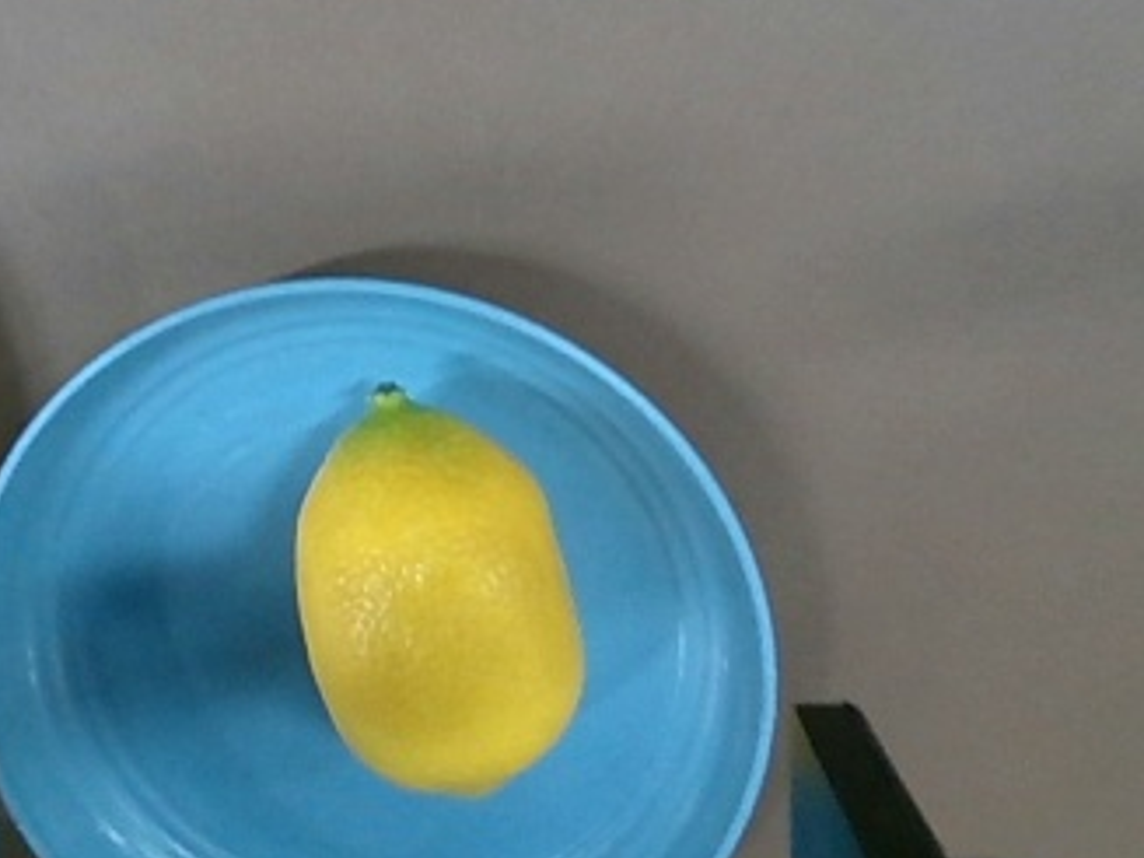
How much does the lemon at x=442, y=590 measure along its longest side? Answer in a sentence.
It measures roughly 87 millimetres.
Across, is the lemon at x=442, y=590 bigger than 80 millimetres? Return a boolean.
false
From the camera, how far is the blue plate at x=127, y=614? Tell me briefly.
About 334 millimetres.
